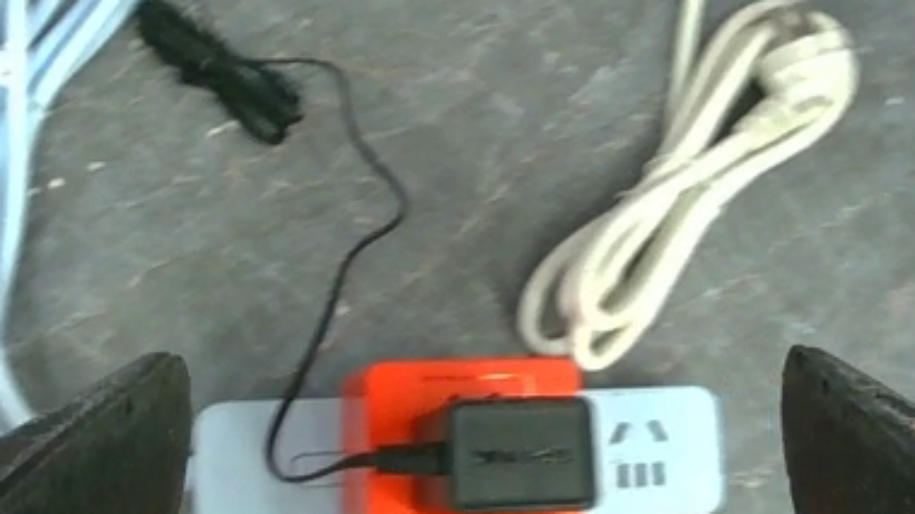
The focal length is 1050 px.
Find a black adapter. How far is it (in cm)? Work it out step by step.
Position in the image: (517, 469)
Opposite edges: (440, 456), (592, 456)
Apparent span = 592 - 440 = 152 px
True span ≈ 3.5 cm
Distance from the camera = focal length · true span / apparent span = 1050 · 3.5 / 152 = 24.2 cm
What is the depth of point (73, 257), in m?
0.343
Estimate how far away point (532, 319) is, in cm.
37.1
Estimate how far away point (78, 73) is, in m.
0.353
